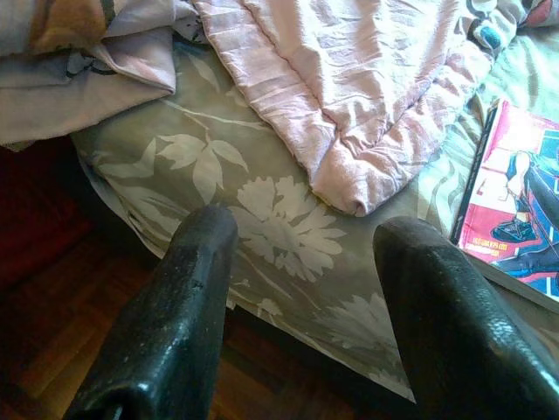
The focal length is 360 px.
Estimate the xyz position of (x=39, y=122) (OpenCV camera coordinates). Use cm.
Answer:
(-21.7, -8.1, 31.2)

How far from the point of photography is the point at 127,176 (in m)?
0.362

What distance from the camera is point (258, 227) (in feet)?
1.030

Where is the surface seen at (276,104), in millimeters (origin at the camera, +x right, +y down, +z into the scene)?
(-5, -93, 306)

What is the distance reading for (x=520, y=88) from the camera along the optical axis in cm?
39.8

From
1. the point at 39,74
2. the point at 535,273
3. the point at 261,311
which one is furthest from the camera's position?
the point at 261,311

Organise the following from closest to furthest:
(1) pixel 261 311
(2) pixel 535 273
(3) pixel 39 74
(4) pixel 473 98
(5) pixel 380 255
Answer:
1. (5) pixel 380 255
2. (2) pixel 535 273
3. (3) pixel 39 74
4. (4) pixel 473 98
5. (1) pixel 261 311

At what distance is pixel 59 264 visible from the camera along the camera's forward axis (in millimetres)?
671

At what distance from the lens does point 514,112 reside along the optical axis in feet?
1.178

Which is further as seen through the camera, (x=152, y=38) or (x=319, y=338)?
(x=319, y=338)

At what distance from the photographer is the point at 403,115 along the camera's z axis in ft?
1.040

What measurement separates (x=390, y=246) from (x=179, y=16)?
298mm

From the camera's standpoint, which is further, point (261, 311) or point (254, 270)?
point (261, 311)

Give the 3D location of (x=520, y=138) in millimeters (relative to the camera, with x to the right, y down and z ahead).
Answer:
(232, -71, 339)

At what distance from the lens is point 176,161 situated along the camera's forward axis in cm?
31.9

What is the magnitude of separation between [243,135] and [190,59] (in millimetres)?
94

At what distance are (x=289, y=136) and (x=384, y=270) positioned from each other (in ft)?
0.700

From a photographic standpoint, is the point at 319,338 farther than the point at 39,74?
Yes

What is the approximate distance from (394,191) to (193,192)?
7.04 inches

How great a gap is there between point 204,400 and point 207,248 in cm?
3.0

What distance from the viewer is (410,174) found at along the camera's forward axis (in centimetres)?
28.3

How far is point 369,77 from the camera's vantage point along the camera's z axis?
0.324 m

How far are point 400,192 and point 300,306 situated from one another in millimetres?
163
